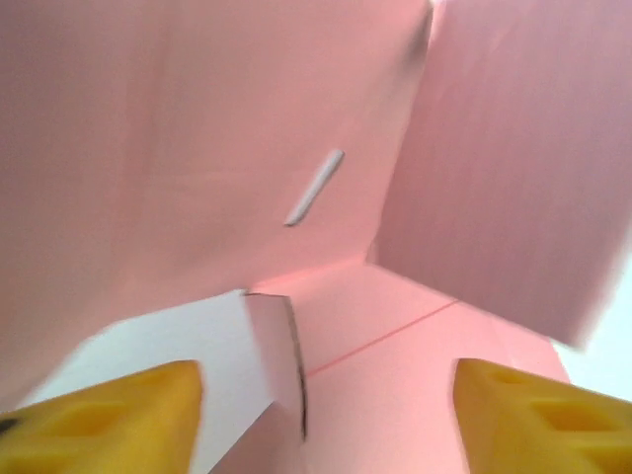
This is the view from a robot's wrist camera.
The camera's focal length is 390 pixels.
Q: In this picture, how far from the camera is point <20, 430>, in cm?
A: 6.2 centimetres
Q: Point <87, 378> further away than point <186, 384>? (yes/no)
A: yes
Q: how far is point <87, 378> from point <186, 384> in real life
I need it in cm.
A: 12.0 centimetres
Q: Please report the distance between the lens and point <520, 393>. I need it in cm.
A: 7.1 centimetres
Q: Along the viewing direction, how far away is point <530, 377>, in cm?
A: 7.8 centimetres
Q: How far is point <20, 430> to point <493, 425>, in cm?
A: 8.3 centimetres
